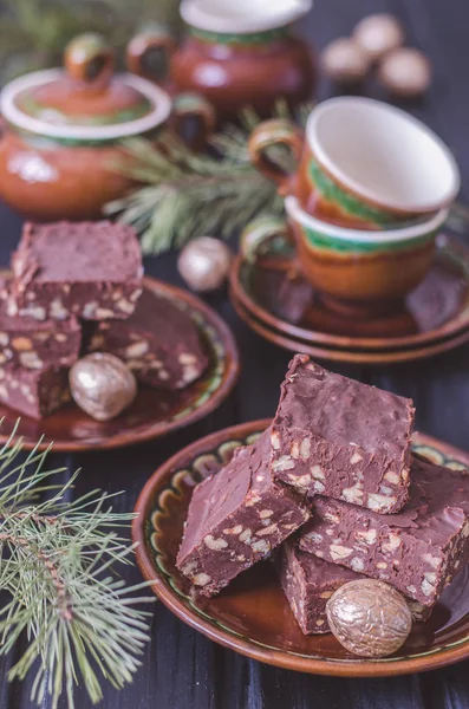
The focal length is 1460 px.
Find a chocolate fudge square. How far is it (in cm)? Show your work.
Pixel: (236, 519)
Opposite edges: (194, 584), (268, 431)
Size in the image = sqrt((268 - 194)^2 + (584 - 431)^2) = 170 px
Real size ≈ 6.9 cm
Depth = focal length * real size / size in the image = 1460 * 6.9 / 170 = 59.3 cm
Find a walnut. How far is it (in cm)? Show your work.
Pixel: (369, 618)
Opposite edges: (330, 599), (406, 636)
Size in the image = sqrt((406 - 330)^2 + (636 - 599)^2) = 85 px
Real size ≈ 3.3 cm
Depth = focal length * real size / size in the image = 1460 * 3.3 / 85 = 56.7 cm
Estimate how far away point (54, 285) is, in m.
0.688
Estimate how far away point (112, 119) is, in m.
0.842
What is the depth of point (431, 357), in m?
0.775
